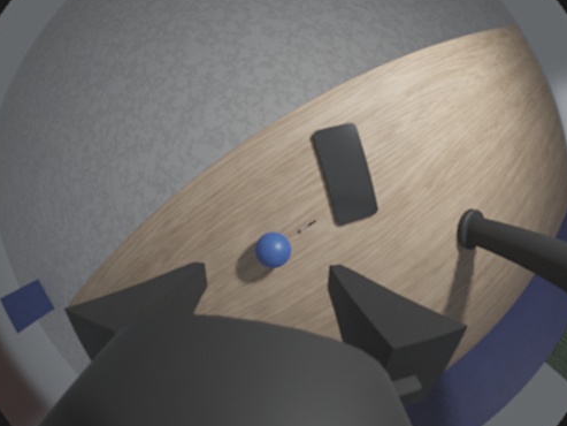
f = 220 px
[request] If you measured from the camera, would the surface at (83, 257) or the phone near (346, 172) be closer?
[reply] The phone near (346, 172).
[request] I'd like to know the distance between the ball near (273, 250) and the phone near (346, 172).
[reply] 168 mm.
[request] Looking at this photo, what's the depth of the surface at (453, 284)?
[reply] 373 mm.
[request] Which is closest to the camera between the surface at (109, 68) and the ball near (273, 250)?
[reply] The ball near (273, 250).
[request] So how far is the surface at (119, 225) from the surface at (109, 68)?
[reply] 1293 mm.
[request] Is the surface at (140, 68) or the surface at (385, 236) the nearer one?
[reply] The surface at (385, 236).
[request] How far into the scene is the surface at (312, 226), counting from the camera?
[reply] 352 mm.
